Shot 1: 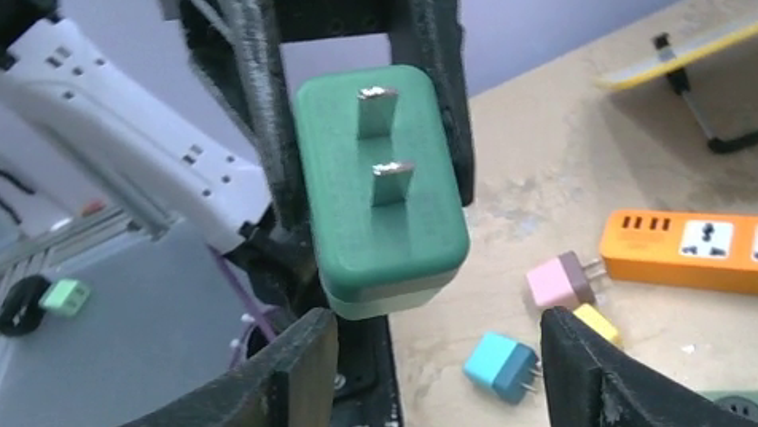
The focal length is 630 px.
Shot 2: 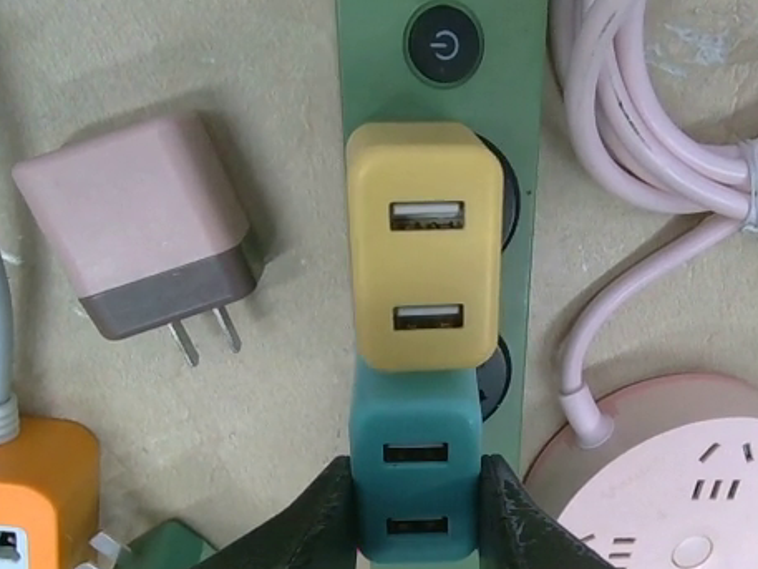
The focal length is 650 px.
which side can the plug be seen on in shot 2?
Left
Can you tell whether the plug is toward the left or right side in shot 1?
Right
